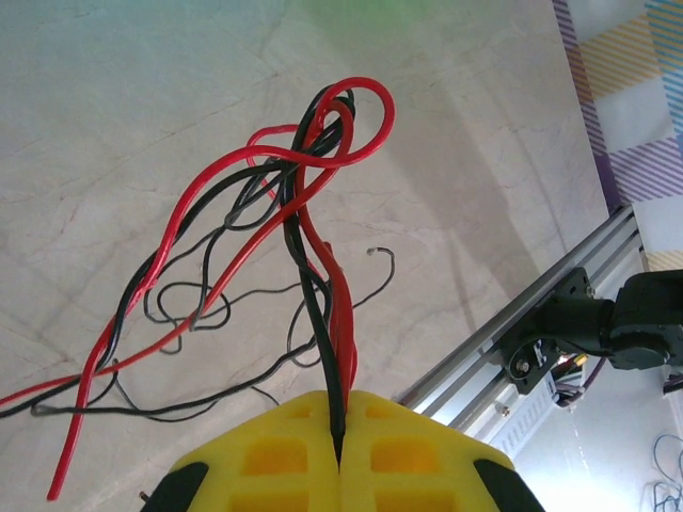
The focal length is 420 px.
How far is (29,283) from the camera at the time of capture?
0.719 feet

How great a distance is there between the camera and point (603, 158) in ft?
2.201

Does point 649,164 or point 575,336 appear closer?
point 575,336

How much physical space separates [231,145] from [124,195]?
7.9 centimetres

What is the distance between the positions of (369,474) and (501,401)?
0.425 meters

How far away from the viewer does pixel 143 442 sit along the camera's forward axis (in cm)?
24.3

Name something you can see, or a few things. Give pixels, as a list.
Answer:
- cables [301, 201]

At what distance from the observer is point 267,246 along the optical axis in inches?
11.75

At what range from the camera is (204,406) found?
265mm

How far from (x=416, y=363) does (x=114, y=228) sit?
263mm

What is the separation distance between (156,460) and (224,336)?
0.082m

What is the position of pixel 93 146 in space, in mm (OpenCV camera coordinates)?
(-141, -64, 241)

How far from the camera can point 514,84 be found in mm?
500

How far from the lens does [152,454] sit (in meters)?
0.246

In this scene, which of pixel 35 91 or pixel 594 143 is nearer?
pixel 35 91

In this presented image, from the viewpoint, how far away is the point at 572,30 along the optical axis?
63.2 centimetres

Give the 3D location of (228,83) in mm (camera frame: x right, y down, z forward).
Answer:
(-75, -122, 292)

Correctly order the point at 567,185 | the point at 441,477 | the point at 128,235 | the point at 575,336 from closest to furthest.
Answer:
the point at 441,477, the point at 128,235, the point at 575,336, the point at 567,185
